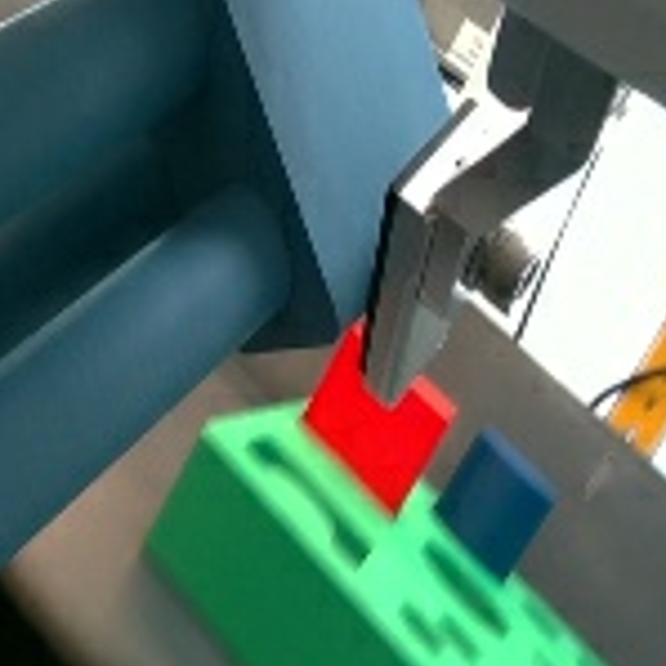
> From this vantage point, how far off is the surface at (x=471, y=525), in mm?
Maybe 428 mm.
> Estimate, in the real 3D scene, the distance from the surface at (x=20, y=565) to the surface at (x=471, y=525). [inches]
Close to 10.9 in.
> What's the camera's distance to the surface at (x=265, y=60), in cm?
Maybe 12.4 cm.
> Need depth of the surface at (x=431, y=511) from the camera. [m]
Estimated at 0.443 m.
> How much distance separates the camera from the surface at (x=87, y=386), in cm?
Roughly 10.6 cm from the viewpoint.
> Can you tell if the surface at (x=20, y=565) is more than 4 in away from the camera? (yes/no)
Yes
